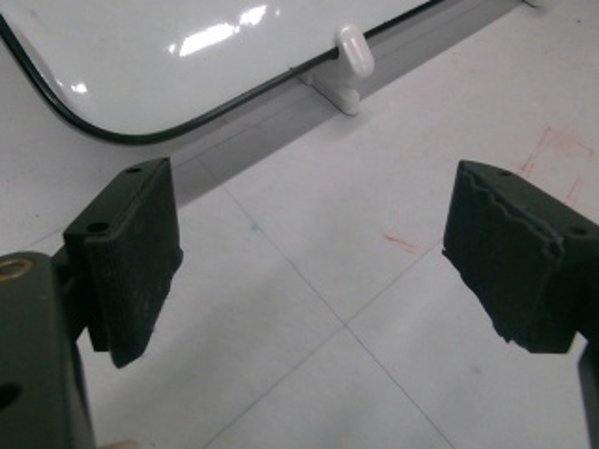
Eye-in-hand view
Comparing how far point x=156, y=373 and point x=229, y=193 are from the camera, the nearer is point x=156, y=373.
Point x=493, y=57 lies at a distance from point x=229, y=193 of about 6.9 inches.
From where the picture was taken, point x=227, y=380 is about 5.1 inches away.
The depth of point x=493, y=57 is 9.2 inches.
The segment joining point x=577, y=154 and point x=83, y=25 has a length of 8.7 inches.
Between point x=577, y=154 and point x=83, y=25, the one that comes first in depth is point x=83, y=25.
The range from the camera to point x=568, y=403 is 5.5 inches.
